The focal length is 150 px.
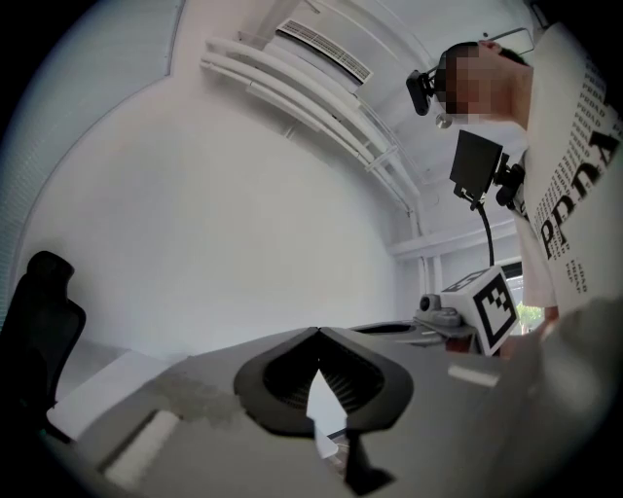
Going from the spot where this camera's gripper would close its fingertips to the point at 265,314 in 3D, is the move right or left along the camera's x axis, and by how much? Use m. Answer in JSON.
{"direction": "left", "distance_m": 0.298}

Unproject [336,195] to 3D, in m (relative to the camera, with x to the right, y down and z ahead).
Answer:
(0.220, -0.541, 1.406)

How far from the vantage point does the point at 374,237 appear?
63.68 inches

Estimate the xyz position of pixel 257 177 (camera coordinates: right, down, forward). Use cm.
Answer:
(-41.6, -53.4, 97.5)

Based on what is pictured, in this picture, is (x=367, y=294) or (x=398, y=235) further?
(x=398, y=235)

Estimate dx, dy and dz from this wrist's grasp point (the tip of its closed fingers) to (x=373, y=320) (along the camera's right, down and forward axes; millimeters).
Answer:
(574, 642, 1203)

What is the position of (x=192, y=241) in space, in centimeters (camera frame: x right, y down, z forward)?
(-66.5, -4.6, 66.8)

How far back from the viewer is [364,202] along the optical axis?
5.491 ft

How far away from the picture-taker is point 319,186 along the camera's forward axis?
1.31 metres

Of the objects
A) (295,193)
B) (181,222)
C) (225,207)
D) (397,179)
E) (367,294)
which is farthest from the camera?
(397,179)

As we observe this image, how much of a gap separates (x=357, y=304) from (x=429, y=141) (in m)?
2.27

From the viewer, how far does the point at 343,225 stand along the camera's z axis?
136.1 centimetres

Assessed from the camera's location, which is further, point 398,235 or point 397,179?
point 398,235

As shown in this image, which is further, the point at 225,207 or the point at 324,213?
the point at 324,213

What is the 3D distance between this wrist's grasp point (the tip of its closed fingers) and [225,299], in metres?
0.80

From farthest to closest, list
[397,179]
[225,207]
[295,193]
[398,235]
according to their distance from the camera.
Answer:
1. [398,235]
2. [397,179]
3. [295,193]
4. [225,207]

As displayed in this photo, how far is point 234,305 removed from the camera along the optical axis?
0.72 meters

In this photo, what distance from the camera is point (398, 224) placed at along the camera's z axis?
2.01 meters

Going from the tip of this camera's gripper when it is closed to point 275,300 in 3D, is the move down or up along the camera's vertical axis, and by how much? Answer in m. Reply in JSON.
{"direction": "down", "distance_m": 0.255}

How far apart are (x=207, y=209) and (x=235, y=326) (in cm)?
69.1

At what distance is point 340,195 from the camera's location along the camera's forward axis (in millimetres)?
1447

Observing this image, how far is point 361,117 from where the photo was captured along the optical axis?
3.482 ft

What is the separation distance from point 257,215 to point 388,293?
1.56 metres

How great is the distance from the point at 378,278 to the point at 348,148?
140.6 centimetres

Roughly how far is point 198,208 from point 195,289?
461 mm

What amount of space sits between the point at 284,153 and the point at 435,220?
194.4 cm

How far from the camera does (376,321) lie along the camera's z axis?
1.33 m
